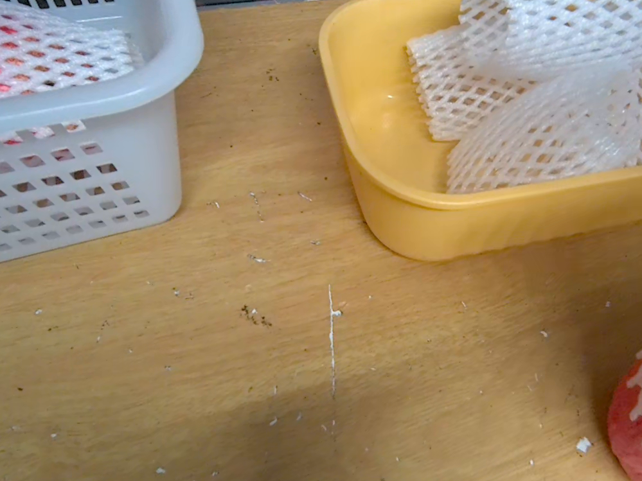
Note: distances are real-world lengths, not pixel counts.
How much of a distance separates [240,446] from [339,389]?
0.168 feet

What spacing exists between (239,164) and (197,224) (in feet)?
0.16

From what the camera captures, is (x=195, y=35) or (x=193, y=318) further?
(x=193, y=318)

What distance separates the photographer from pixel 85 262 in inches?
10.23

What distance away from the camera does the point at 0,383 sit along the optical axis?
22.4cm

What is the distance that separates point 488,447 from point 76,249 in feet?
0.79

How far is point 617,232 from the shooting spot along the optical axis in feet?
0.83

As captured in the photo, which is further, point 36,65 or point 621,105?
point 36,65

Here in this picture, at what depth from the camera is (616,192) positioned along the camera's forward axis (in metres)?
0.21

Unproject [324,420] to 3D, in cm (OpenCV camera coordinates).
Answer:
(0.3, 8.1, 20.2)

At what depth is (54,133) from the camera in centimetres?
18.6

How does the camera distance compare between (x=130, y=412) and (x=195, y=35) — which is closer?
(x=195, y=35)

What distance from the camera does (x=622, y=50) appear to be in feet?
0.66

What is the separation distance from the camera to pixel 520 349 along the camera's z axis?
8.45 inches

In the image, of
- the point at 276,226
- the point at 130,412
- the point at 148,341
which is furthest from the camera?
the point at 276,226

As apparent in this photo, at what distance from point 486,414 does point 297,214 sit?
0.15m

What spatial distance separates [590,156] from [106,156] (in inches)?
8.97

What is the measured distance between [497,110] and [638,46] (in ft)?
0.24

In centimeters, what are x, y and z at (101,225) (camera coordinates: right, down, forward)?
(-11.0, -0.5, 25.1)

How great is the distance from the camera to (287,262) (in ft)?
0.83

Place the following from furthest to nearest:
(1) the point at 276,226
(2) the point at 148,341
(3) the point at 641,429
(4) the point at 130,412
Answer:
(1) the point at 276,226 → (2) the point at 148,341 → (4) the point at 130,412 → (3) the point at 641,429

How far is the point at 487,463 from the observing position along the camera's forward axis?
184 mm

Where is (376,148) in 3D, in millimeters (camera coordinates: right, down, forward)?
(40, -57, 298)
